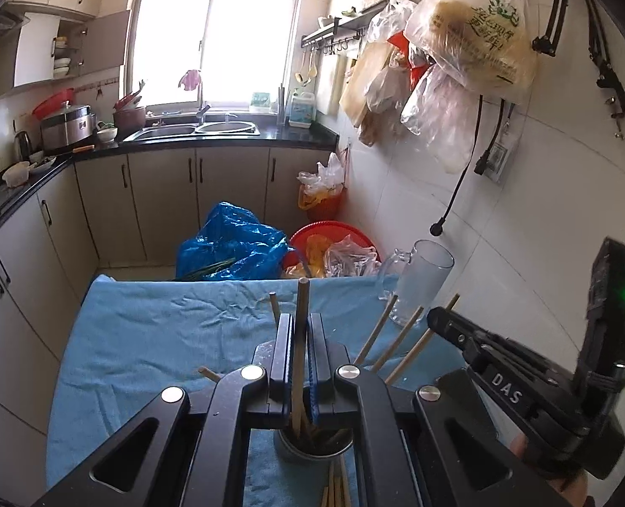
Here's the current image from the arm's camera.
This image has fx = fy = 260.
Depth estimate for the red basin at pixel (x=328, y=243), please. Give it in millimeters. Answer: roughly 928 mm
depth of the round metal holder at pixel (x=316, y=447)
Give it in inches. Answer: roughly 7.8 in
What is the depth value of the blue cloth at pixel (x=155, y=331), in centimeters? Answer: roughly 35.4 cm
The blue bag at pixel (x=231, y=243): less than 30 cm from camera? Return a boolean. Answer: false
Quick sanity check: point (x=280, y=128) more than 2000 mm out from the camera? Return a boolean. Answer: false
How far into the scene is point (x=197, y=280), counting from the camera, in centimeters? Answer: roughly 66.9 cm
